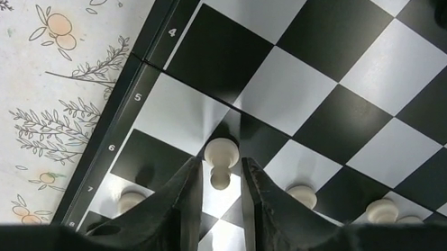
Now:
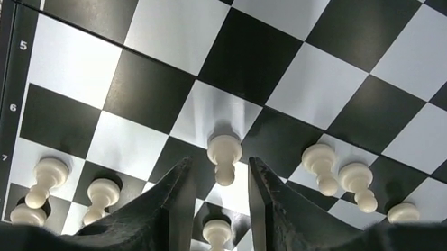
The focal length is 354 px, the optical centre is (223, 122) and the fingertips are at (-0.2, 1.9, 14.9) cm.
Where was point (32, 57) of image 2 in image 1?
[143, 107]
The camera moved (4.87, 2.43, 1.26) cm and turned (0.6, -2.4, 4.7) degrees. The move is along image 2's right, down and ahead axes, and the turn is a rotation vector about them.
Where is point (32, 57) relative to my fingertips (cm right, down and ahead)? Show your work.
In image 1: (143, 107)
Lens distortion: small
With the camera's turn undone = (143, 107) rotated by (-0.6, 2.4, -4.7) degrees = (158, 117)
Disparity in x = 158 - 32 = 126 px
Pixels from centre = 158 - 223 = -65 px
Depth = (focal length · move right - pixels from centre · move ahead) / disparity = (354 · 4.87 - (-65) · 1.26) / 126 = (1723.98 - (-81.9)) / 126 = 1805.88 / 126 = 14.3 cm
Right of the camera = (x - centre x) · depth / focal length = (32 - 223) · 14.3 / 354 = -7.7 cm
Down from the camera = (y - centre y) · depth / focal length = (57 - 122) · 14.3 / 354 = -2.6 cm
From the fingertips = (right, down, depth) - fingertips = (-7.7, -2.6, 14.3) - (-0.2, 1.9, 14.9) = (-7.5, -4.5, -0.6) cm
Between the fingers? no
